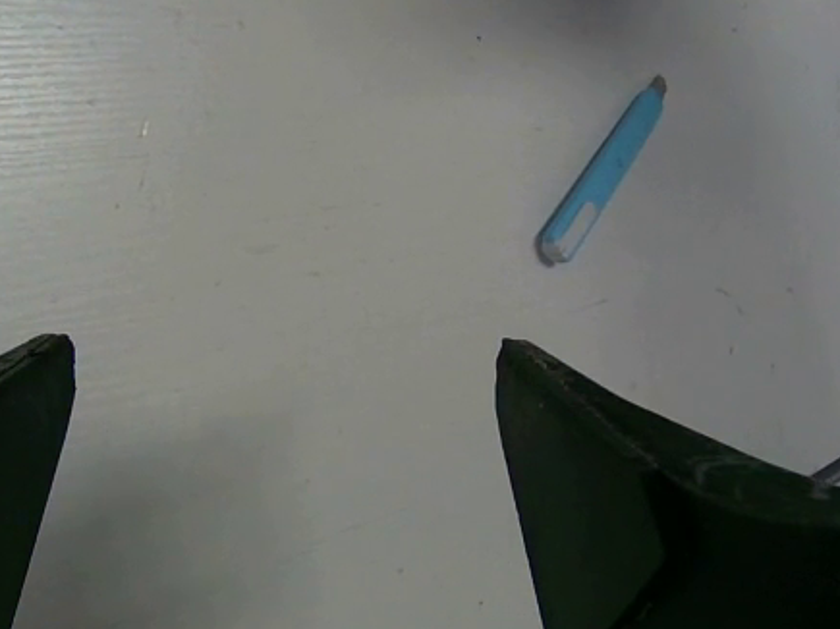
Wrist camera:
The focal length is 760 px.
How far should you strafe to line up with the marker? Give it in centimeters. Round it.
Right by 15 cm.
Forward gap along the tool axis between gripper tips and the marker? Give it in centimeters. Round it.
20 cm.
